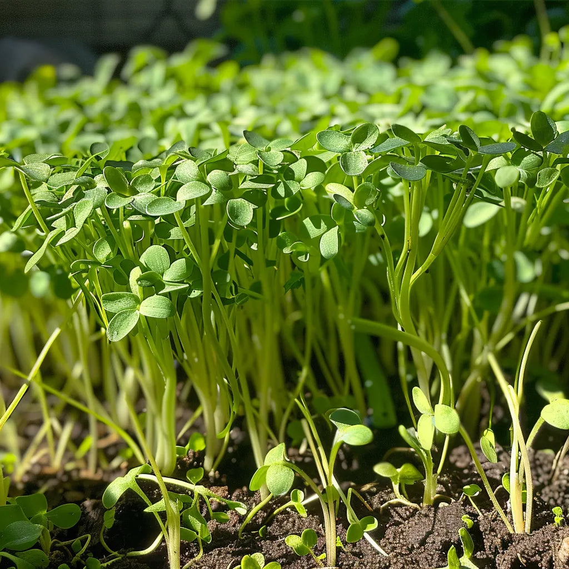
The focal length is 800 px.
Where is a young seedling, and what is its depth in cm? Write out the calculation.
Location: (423, 447)
Edge pixels: (403, 502), (437, 403)
Size in pixels = √((437 − 403)² + (502 − 403)²) = 105 px
Real size ≈ 2.6 cm
Depth = focal length × real size / size in pixels = 800 × 2.6 / 105 = 19.8 cm
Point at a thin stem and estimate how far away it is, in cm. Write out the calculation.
Location: (484, 478)
Edge pixels: (460, 423), (510, 532)
Size in pixels = √((510 − 460)² + (532 − 423)²) = 120 px
Real size ≈ 3.1 cm
Depth = focal length × real size / size in pixels = 800 × 3.1 / 120 = 20.7 cm
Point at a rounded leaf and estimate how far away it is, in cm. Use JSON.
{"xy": [497, 148], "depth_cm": 18.7}
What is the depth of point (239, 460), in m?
0.239
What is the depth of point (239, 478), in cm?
23.4
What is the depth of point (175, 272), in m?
0.193
